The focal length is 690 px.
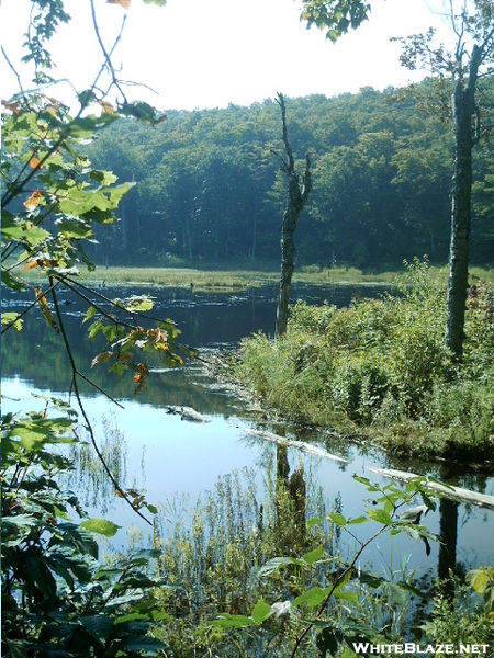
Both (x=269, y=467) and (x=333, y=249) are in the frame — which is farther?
(x=333, y=249)

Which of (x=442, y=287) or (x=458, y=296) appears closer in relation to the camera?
(x=458, y=296)

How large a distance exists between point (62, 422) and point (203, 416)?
943 cm

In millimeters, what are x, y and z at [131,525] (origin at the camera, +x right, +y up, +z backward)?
(-1025, -1743, -6066)

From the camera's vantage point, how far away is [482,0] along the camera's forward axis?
1119cm

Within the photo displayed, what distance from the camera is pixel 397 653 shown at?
3.54 meters

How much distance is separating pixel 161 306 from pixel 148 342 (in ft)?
89.6

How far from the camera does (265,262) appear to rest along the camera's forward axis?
7212 centimetres

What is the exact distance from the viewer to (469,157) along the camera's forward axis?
10.6 metres

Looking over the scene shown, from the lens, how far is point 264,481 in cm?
690

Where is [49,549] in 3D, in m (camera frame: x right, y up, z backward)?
(-0.61, -0.69, -2.13)

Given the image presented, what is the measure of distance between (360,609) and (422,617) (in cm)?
70

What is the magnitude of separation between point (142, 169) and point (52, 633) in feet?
266

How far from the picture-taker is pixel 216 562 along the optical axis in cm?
505

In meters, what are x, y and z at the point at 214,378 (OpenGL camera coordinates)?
(-0.68, -1.05, -14.43)

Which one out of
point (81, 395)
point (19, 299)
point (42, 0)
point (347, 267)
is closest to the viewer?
point (42, 0)

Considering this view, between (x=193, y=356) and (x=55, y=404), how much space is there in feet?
2.68

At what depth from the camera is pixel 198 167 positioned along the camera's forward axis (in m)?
78.4

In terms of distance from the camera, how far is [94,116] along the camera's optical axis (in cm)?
120

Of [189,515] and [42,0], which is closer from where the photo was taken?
[42,0]

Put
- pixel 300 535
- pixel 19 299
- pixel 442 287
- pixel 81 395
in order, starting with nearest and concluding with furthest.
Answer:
pixel 300 535
pixel 81 395
pixel 442 287
pixel 19 299

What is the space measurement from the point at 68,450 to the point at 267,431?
2763 millimetres

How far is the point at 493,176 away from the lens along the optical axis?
163 ft
